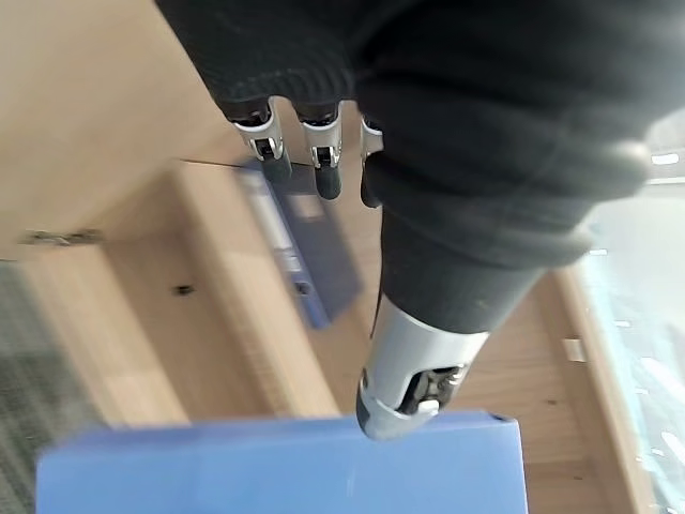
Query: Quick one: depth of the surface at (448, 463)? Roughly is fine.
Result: 0.17 meters
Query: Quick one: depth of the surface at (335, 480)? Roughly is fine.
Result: 0.16 meters
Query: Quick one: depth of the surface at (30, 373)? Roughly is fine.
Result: 0.56 meters
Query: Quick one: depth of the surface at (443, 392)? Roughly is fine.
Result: 0.09 meters
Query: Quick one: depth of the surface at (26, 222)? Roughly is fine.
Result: 0.47 meters
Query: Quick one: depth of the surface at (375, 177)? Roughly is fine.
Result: 0.06 meters
